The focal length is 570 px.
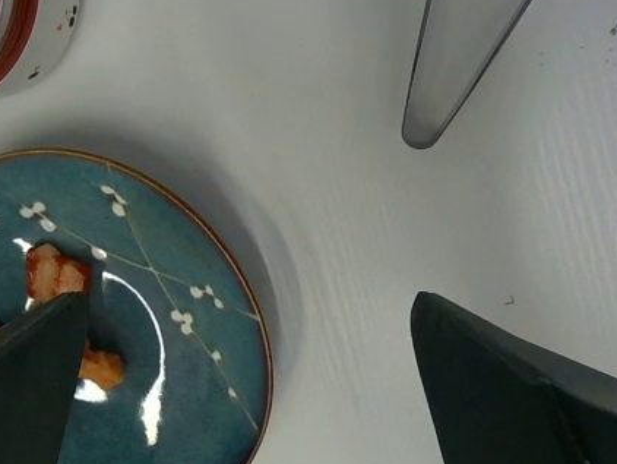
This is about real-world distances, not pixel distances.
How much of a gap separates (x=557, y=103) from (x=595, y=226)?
0.06 metres

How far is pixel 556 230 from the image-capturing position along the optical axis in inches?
10.34

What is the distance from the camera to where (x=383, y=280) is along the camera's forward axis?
28.0cm

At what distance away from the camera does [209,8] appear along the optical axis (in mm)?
259

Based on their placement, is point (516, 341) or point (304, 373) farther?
point (304, 373)

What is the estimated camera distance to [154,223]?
0.881 ft

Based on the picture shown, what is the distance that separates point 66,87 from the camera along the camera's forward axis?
0.28m

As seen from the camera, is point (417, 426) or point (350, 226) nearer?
point (350, 226)

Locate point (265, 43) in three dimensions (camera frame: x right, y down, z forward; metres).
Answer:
(-0.020, -0.086, 0.259)

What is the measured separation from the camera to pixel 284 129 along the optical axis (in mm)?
268

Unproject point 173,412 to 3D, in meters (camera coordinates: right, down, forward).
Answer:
(-0.074, 0.098, 0.305)

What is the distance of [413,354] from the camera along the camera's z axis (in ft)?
0.95

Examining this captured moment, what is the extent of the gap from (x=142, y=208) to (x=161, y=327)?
2.69 inches

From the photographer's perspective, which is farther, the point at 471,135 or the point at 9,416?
the point at 471,135

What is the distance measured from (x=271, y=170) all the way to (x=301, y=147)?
19mm

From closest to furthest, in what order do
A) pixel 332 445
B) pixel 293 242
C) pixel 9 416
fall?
pixel 9 416 → pixel 293 242 → pixel 332 445

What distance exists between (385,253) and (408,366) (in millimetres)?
59

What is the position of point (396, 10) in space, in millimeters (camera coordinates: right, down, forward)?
(37, -94, 248)

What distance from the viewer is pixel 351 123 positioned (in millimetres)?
263

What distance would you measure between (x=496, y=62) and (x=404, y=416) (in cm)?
17.5

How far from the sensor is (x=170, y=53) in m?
0.27

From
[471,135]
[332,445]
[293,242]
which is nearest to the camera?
[471,135]

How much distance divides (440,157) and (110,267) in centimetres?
17.3
